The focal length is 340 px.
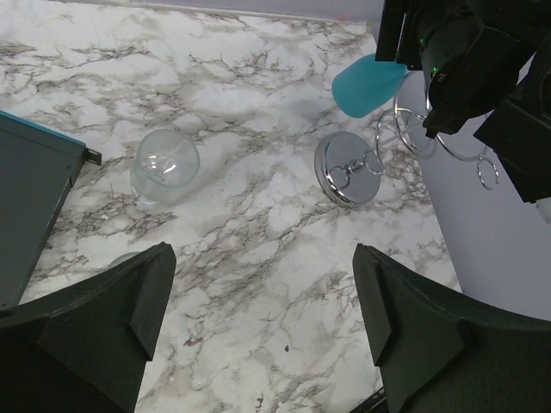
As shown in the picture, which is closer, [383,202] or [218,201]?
[218,201]

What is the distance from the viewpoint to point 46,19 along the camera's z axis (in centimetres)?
44.4

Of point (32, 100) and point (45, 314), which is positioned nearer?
point (45, 314)

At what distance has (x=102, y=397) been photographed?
3.48 inches

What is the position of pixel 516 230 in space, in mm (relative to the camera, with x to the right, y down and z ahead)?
(463, 38, 651)

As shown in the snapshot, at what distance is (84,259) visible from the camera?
40.8 cm

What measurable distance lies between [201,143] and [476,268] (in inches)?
24.98

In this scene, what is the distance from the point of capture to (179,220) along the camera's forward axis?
0.47 meters

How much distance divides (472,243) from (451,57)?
0.61 meters

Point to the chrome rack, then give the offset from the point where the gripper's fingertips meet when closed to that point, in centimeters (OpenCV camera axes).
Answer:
[348, 167], offset (13.6, -9.9, 47.7)

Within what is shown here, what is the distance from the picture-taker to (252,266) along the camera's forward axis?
514mm

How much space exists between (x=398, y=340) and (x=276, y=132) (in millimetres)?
521

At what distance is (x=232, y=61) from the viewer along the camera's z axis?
22.60 inches

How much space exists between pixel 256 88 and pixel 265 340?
41.5 centimetres

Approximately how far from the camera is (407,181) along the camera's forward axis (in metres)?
0.73

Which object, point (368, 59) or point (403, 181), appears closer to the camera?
point (368, 59)

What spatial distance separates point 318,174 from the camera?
0.61m

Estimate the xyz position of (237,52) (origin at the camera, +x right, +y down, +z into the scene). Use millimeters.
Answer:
(-71, -273, 582)
